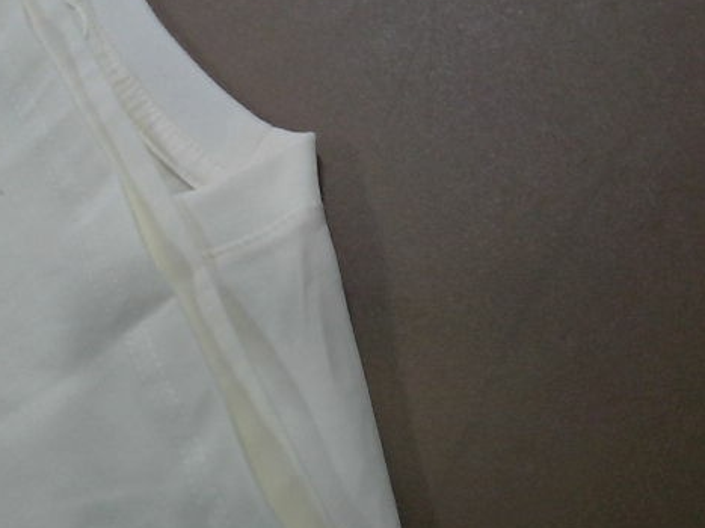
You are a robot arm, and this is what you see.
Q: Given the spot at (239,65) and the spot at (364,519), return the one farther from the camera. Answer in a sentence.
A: Comparing the spot at (239,65) with the spot at (364,519), the object at greater depth is the spot at (239,65).
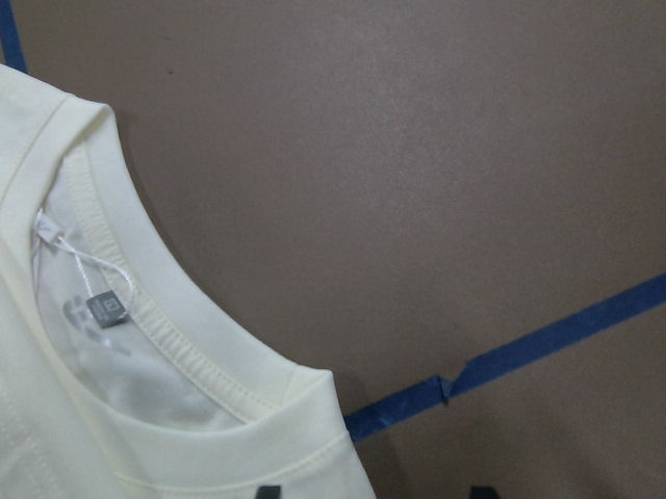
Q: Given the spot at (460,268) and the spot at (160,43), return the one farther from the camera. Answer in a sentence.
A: Comparing the spot at (460,268) with the spot at (160,43), the object at greater depth is the spot at (160,43).
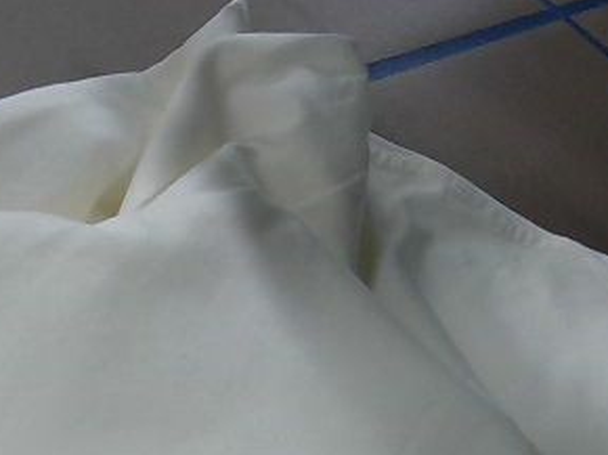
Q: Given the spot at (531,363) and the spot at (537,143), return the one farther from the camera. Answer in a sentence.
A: Comparing the spot at (531,363) with the spot at (537,143), the object at greater depth is the spot at (537,143).
